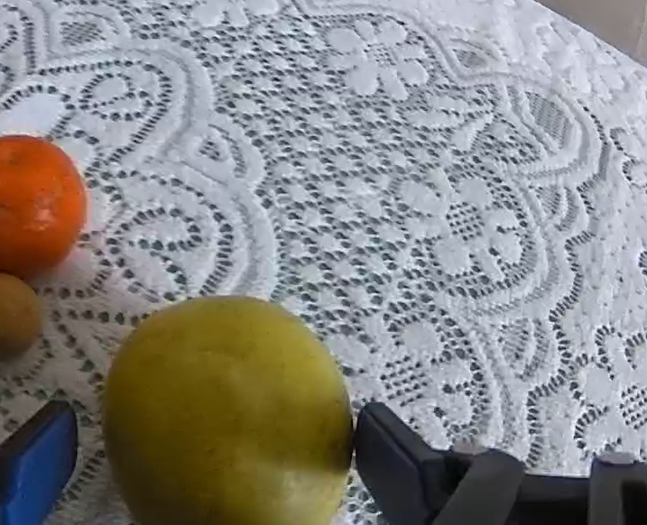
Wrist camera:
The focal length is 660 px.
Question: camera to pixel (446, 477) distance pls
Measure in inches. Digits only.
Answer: 4.0

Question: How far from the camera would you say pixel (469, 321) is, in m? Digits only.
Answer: 0.234

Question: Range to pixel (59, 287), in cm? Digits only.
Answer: 20.0

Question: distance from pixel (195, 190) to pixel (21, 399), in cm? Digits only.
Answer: 9.3

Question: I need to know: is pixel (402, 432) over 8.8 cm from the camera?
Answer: yep

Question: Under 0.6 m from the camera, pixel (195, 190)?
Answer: yep

